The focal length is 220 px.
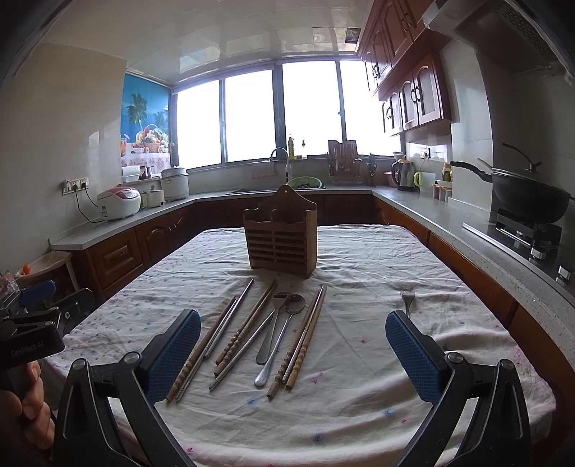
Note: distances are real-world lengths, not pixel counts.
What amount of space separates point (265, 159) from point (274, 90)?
0.817 meters

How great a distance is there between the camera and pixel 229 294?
1.330ft

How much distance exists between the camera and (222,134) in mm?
2192

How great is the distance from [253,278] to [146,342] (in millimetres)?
257

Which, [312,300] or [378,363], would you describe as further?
[312,300]

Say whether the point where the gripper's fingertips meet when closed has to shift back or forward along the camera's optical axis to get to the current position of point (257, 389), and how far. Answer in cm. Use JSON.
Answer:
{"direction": "forward", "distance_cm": 7.9}

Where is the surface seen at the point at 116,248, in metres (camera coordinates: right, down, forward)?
(-0.941, 0.009, 0.913)

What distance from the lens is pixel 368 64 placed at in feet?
4.871

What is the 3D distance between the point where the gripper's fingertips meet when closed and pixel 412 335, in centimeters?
7.1

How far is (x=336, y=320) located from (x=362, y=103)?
7.815ft

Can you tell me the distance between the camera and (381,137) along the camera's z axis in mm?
1990

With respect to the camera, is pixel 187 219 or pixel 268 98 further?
pixel 268 98

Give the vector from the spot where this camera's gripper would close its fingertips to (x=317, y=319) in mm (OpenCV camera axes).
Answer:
(37, 75, 197)

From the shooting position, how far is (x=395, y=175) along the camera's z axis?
59.77 inches

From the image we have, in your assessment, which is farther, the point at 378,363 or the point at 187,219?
the point at 187,219

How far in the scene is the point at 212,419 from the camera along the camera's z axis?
0.541ft

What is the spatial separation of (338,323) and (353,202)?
1364 millimetres

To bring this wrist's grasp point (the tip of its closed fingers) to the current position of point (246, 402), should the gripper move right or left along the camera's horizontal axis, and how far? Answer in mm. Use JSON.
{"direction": "left", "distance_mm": 50}

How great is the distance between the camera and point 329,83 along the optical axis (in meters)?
1.887

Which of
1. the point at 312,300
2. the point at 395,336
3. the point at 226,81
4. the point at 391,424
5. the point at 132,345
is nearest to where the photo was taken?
the point at 395,336

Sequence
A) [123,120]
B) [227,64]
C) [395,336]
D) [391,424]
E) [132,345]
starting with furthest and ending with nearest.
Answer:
1. [227,64]
2. [123,120]
3. [132,345]
4. [391,424]
5. [395,336]

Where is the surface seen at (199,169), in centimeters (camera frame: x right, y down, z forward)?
(-104.3, -87.9, 224.7)

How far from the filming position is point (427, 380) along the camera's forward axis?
6.1cm

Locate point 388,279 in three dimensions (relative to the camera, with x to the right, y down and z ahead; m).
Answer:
(0.196, 0.066, 0.418)

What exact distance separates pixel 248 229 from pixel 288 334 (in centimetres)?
25.6

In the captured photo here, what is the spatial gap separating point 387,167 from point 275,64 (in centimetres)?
167.1

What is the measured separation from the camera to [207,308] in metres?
0.357
